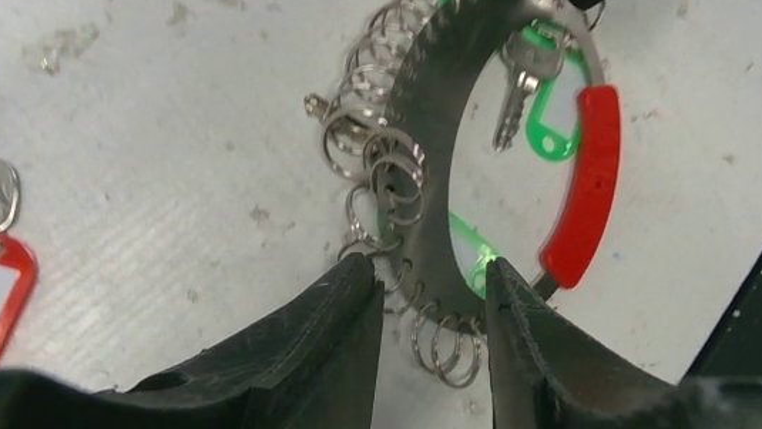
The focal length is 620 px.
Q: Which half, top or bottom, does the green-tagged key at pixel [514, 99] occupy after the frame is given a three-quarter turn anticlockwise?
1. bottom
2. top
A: 1. bottom
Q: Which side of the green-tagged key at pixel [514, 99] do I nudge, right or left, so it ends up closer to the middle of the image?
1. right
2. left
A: 1. right
